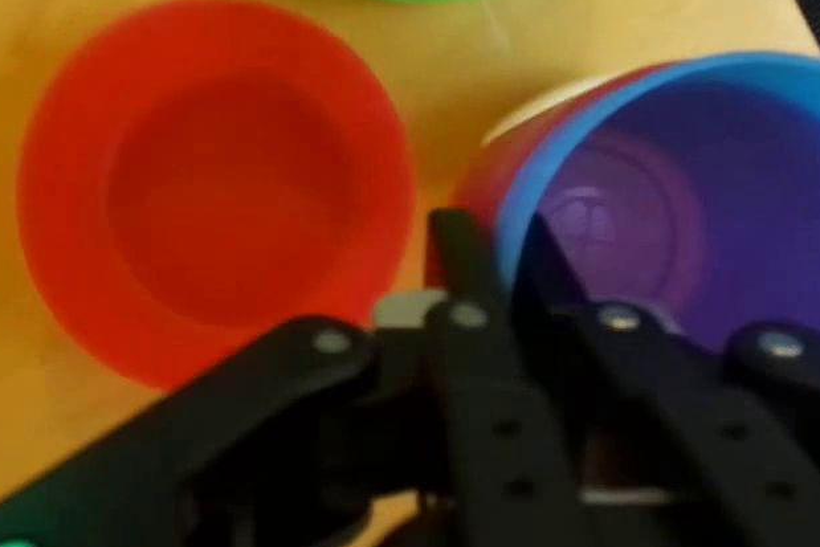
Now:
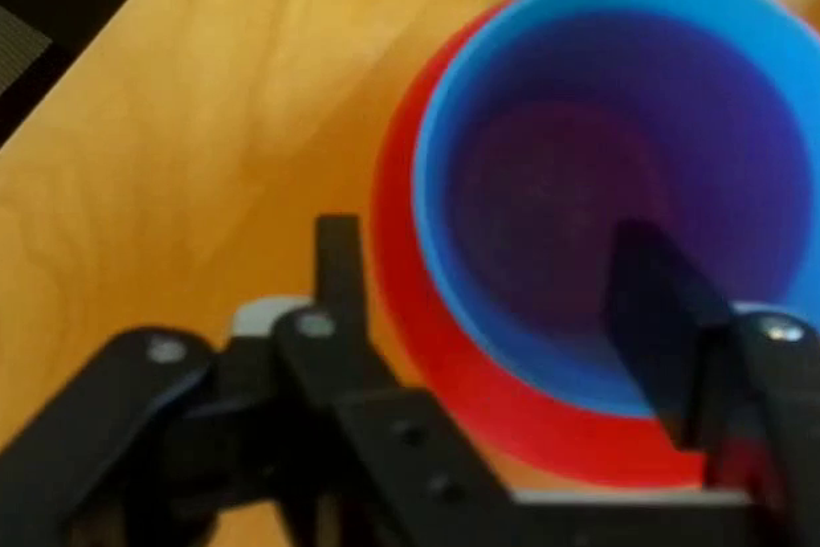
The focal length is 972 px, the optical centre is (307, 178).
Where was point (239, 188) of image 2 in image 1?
[2, 56]
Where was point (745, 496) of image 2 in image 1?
on the gripper
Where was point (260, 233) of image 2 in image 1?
[2, 95]
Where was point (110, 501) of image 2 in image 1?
on the gripper
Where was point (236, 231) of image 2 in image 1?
out of view
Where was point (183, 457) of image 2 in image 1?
on the gripper
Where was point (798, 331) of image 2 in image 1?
on the gripper
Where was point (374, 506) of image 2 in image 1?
on the gripper
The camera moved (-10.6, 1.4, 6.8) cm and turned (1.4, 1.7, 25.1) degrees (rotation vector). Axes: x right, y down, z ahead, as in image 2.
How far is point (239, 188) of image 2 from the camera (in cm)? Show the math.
In image 1: (2, 56)
Lens distortion: small
Without the rotation = (2, 56) rotated by (-1.4, -1.7, -25.1) degrees = (-47, 226)
Parallax in x = -47 - 239 = -286 px
Pixels from centre = -47 - 307 = -354 px
Depth = (focal length * move right - pixels from centre * move ahead) / parallax = (972 * (-10.6) - (-354) * 6.8) / (-286) = (-10303.2 - (-2407.2)) / (-286) = -7896 / (-286) = 27.6 cm
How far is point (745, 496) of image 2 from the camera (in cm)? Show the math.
In image 1: it moves with the camera, so can't triangulate
Depth by eye ≈ 10.0 cm
